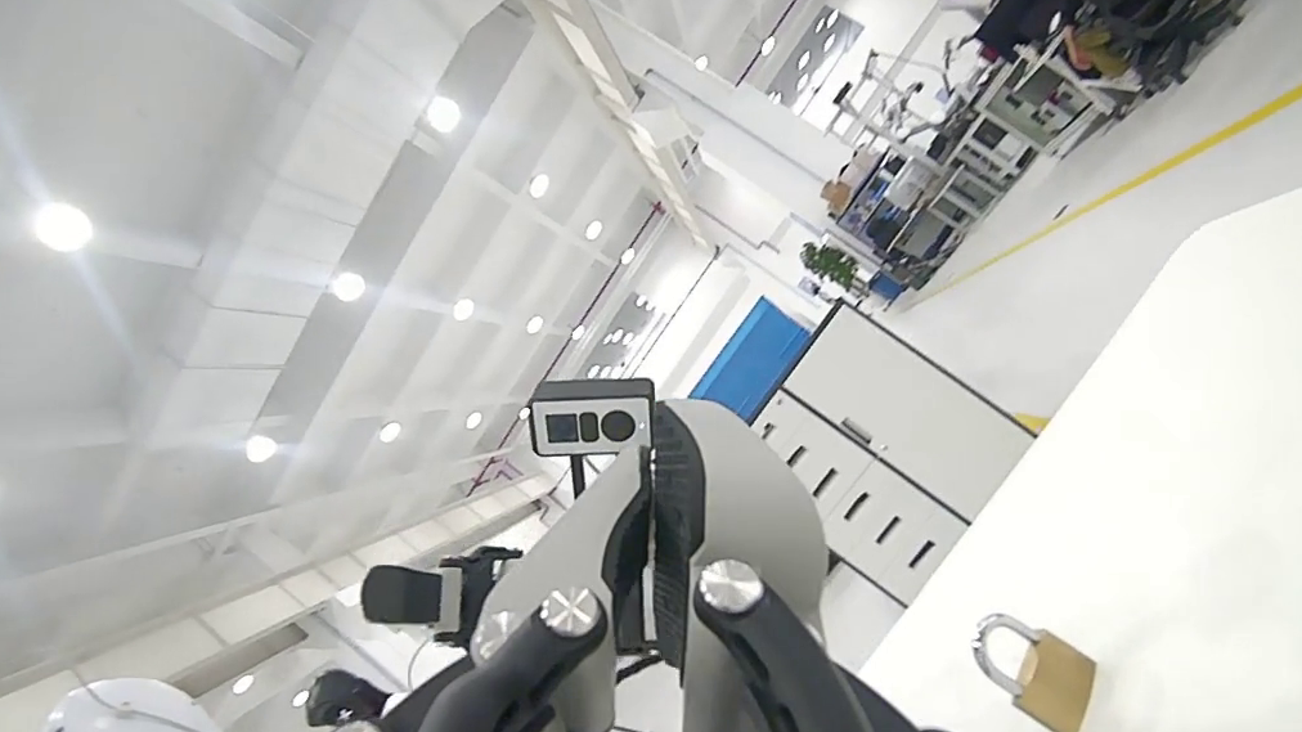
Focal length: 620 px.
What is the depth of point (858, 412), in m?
2.382
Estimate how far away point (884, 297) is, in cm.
686.1
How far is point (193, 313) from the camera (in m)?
3.768
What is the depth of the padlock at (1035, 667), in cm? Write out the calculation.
True size ≈ 4.3 cm
Edge pixels: (1012, 704), (1056, 636)
Size in the image = sqrt((1056 - 1012)^2 + (704 - 636)^2) = 81 px
Distance from the camera = focal length * true size / size in the image = 620 * 4.3 / 81 = 32.9 cm
